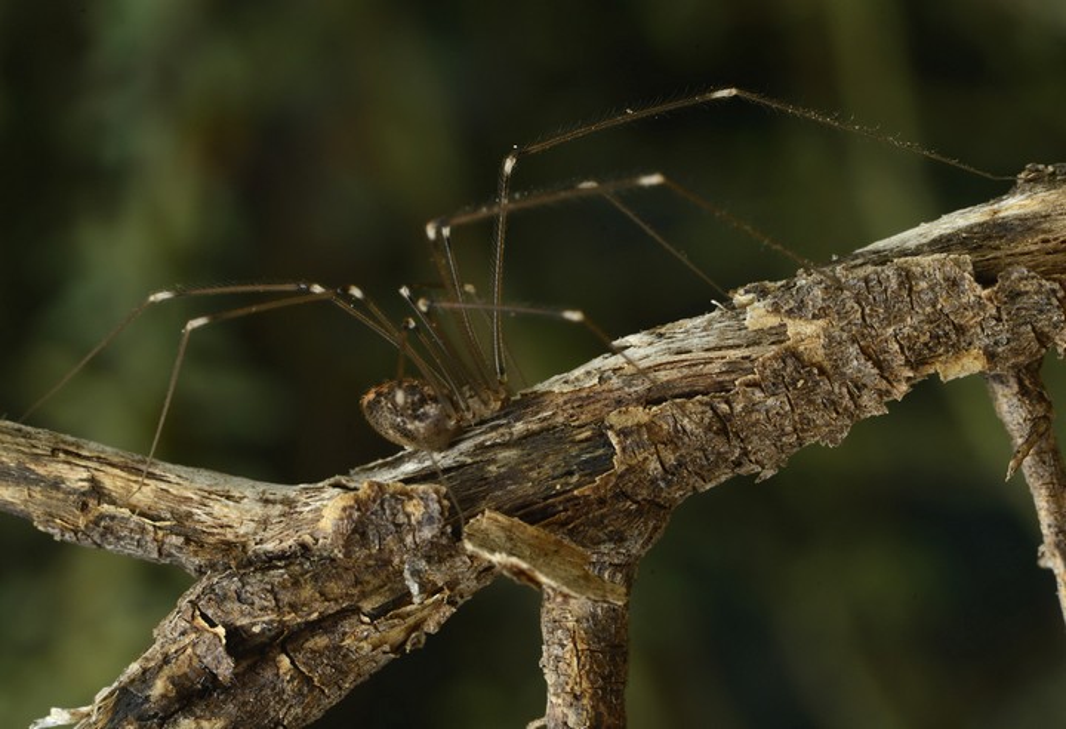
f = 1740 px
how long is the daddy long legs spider The actual length of the daddy long legs spider is close to 4.5 cm.
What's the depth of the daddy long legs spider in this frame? Relative to the camera, the daddy long legs spider sits at a depth of 8.8 cm.
